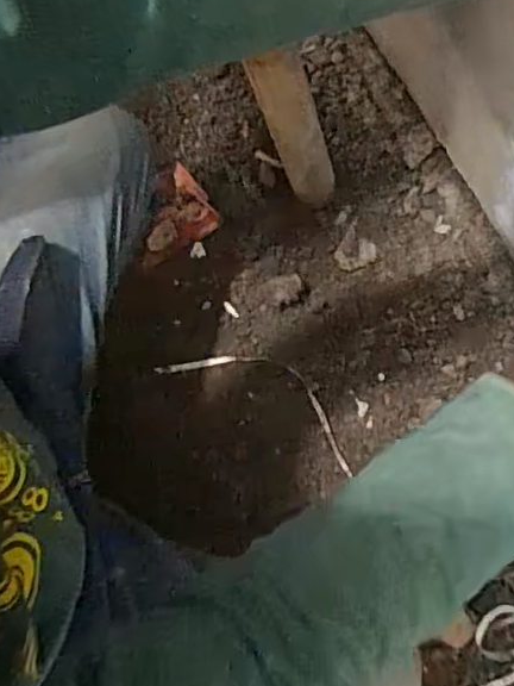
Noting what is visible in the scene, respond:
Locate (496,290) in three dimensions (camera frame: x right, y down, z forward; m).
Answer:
(0.298, -0.066, 0.809)

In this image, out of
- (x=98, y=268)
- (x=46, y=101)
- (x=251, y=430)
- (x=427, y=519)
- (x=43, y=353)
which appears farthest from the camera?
(x=251, y=430)

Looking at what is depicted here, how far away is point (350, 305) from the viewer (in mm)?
859

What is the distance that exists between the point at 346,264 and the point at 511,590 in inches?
16.98

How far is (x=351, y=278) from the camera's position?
2.830ft

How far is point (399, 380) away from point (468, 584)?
17.38 inches

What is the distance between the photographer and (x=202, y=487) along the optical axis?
821 mm

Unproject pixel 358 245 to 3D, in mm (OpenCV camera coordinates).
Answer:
(135, -130, 868)

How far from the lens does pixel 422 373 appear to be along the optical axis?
822mm

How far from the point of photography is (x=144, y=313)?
0.867m

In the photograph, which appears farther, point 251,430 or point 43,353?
point 251,430

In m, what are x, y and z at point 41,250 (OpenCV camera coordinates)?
(-0.184, -0.080, 0.573)

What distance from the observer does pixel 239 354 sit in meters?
0.854

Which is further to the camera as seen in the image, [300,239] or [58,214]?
[300,239]

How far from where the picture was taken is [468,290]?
0.823 metres

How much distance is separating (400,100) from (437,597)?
0.667 meters

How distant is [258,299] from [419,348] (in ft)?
0.700

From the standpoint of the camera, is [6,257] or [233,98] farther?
[233,98]

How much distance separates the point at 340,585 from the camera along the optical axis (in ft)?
1.280

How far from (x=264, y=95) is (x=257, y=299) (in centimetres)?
27.5

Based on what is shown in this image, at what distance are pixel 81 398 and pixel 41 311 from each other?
0.278 ft

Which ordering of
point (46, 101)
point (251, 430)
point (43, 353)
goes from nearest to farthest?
point (46, 101) → point (43, 353) → point (251, 430)

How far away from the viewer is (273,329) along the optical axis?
860mm
